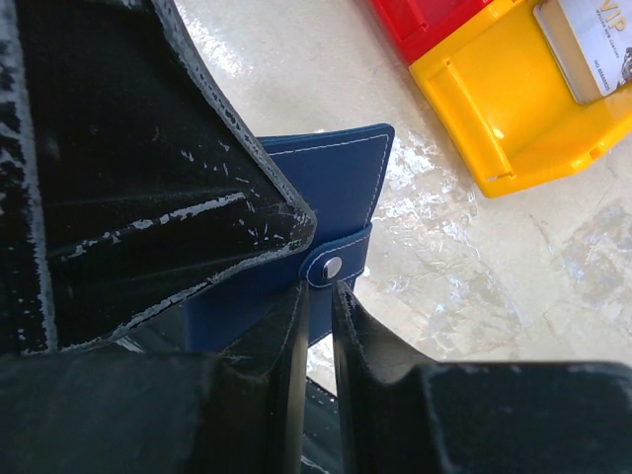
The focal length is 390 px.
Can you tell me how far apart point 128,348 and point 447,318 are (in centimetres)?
27.8

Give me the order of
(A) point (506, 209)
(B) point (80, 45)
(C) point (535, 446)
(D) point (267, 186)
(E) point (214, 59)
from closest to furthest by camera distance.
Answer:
(C) point (535, 446), (B) point (80, 45), (D) point (267, 186), (E) point (214, 59), (A) point (506, 209)

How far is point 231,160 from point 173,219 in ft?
0.063

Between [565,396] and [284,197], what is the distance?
0.086 m

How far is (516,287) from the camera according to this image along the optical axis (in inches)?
13.78

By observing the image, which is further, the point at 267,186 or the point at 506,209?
the point at 506,209

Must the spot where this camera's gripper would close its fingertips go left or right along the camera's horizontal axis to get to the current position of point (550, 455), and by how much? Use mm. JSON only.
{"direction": "right", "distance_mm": 18}

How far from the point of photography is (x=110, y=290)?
83 mm

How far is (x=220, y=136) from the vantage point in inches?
3.30

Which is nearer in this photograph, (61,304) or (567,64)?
(61,304)

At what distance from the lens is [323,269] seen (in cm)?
14.6

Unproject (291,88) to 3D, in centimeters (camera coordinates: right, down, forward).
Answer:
(-2.5, -12.2, 30.5)

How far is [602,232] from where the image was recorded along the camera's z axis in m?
0.347

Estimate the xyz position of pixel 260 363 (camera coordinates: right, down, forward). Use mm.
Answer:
(-12, 22, 72)

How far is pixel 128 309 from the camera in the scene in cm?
8.3

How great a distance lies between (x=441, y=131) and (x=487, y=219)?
8.6 cm

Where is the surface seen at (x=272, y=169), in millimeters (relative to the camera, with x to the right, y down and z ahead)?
(-13, -19, 98)

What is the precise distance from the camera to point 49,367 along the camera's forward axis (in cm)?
3.3

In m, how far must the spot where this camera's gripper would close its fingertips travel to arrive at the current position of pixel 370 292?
0.198

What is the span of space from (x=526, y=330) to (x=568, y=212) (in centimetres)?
11.3

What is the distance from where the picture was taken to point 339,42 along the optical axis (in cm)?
30.1

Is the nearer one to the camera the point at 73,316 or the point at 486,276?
the point at 73,316

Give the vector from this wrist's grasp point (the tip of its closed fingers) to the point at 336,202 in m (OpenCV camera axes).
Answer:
(0.006, -0.032, -0.013)

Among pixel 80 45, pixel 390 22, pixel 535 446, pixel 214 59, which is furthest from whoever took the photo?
pixel 214 59

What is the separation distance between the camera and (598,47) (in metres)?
0.285

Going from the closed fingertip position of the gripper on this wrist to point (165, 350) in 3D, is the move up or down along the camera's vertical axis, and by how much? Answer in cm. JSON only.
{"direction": "down", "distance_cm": 7.4}

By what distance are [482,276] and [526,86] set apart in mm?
163
